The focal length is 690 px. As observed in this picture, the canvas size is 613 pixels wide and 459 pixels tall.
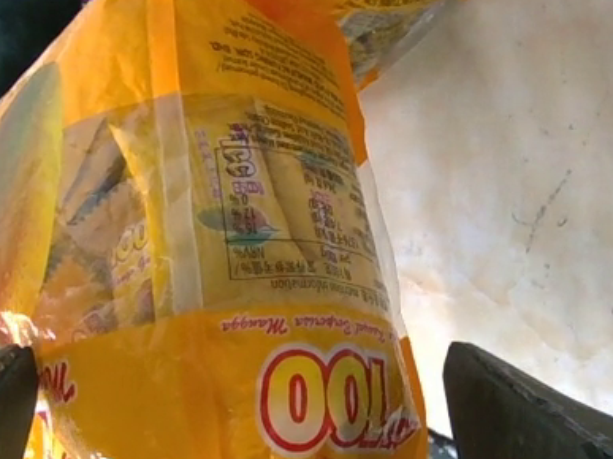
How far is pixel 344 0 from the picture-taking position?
0.19m

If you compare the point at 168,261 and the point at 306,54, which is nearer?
the point at 168,261

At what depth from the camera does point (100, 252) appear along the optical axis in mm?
130

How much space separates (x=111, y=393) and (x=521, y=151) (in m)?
0.15

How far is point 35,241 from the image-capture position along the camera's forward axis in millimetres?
141

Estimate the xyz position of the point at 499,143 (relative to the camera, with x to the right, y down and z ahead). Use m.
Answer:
(0.061, -0.027, 0.225)

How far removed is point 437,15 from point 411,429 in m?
0.15

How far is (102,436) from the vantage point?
0.407 ft

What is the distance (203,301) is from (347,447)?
38 mm

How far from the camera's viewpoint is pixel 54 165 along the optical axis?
14.4 centimetres

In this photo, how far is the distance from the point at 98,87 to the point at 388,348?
0.265 feet

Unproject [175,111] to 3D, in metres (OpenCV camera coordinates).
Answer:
(-0.025, -0.023, 0.131)

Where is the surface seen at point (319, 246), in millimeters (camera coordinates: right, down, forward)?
(2, 3, 136)

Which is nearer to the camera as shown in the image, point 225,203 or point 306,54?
point 225,203

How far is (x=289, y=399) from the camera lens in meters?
0.12

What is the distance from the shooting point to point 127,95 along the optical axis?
0.14 m

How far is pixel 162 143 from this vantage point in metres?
0.13

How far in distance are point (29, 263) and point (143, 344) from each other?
3.7cm

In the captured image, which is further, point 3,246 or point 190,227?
point 3,246

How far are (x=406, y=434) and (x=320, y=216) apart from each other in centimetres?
4.7

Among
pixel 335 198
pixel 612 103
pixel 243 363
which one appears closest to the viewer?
pixel 243 363

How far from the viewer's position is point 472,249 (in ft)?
0.80

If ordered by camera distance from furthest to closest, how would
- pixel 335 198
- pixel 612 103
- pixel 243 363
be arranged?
pixel 612 103, pixel 335 198, pixel 243 363
